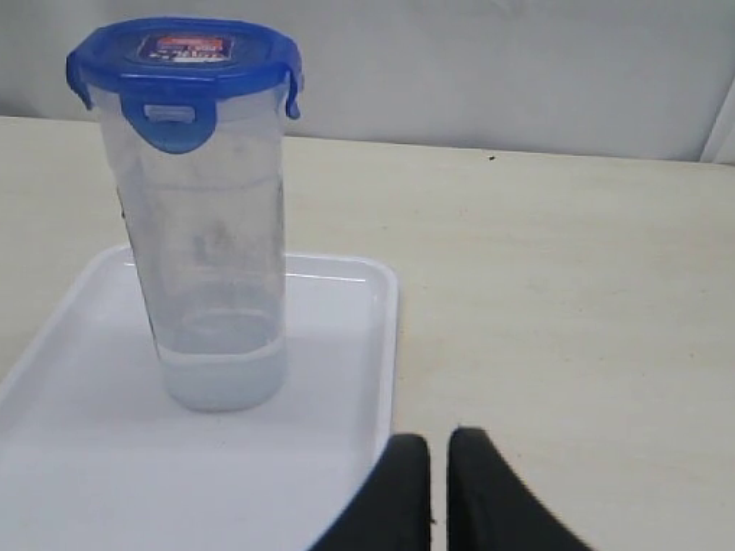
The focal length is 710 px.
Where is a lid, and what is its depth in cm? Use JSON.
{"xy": [175, 61], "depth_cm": 26.4}
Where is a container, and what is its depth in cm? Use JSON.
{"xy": [191, 97], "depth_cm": 25.7}
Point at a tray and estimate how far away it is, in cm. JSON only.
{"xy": [101, 498], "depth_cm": 33.7}
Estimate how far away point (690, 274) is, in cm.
54.1
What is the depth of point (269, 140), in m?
0.288
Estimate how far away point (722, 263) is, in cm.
55.9
